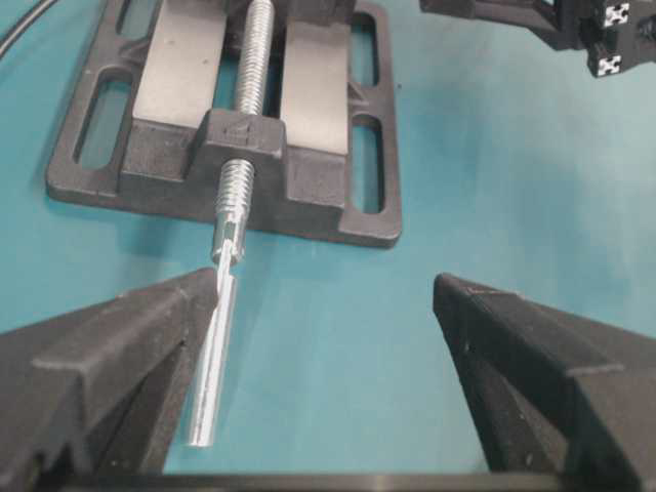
If I drew a straight line from the spot at pixel (242, 98) to the spot at pixel (24, 165), how long would it be?
1) 5.6 cm
2) 10.1 cm
Answer:
2
Given the spot at pixel (647, 222) and the spot at pixel (533, 319), return the one closer to the camera.
1) the spot at pixel (533, 319)
2) the spot at pixel (647, 222)
Answer:
1
What distance separates the spot at pixel (599, 40) from the camera?
1) 58.1 cm
2) 30.1 cm
Answer:
2
Does the spot at pixel (242, 98) or the spot at pixel (151, 408) sit farther from the camera?
1) the spot at pixel (242, 98)
2) the spot at pixel (151, 408)
Answer:
1
does the spot at pixel (24, 165) exceed 10 cm in distance from the camera
1) No
2) Yes
Answer:
2
how far is it the spot at pixel (151, 408) to the spot at pixel (647, 222)
1) 32.4 cm
2) 21.2 cm
Answer:
1
Estimate depth: the spot at pixel (159, 108).
1) 29.0 cm
2) 47.5 cm
Answer:
1
